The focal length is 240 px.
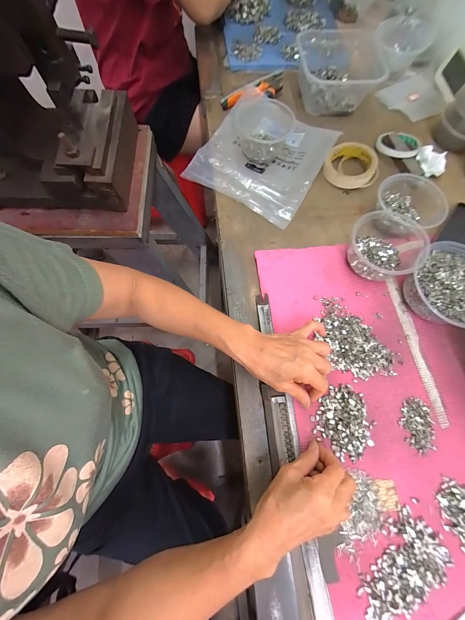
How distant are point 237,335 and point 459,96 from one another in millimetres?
663

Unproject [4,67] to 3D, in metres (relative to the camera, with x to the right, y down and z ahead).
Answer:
(-0.282, -0.300, 0.292)

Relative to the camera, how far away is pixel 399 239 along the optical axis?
436 millimetres

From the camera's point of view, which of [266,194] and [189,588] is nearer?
[189,588]

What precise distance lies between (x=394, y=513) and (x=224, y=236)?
481 mm

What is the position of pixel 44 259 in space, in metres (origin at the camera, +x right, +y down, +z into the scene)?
(-0.182, -0.049, 0.229)

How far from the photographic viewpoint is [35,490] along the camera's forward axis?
0.20 m

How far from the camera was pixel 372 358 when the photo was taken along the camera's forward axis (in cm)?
36.0

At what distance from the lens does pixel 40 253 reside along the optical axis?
0.23m

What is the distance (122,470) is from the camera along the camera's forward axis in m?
0.39

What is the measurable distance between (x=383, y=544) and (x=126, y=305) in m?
0.46

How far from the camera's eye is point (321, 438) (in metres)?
0.33

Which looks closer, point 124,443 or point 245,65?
point 124,443

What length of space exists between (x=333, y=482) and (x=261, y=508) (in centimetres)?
8.5

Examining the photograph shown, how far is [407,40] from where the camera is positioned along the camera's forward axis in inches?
22.09

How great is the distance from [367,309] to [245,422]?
270 mm

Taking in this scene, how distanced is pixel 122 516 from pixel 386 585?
1.356 ft

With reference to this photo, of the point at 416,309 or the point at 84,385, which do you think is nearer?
the point at 84,385

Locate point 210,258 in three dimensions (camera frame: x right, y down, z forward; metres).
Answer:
(-0.109, -0.258, 1.187)

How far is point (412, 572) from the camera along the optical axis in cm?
28.3

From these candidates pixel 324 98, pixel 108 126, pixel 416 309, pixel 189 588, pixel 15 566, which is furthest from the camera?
pixel 324 98

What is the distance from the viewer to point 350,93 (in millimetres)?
513

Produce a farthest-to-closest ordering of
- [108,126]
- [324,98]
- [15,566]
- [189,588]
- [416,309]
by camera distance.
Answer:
[324,98] > [108,126] > [416,309] > [189,588] > [15,566]
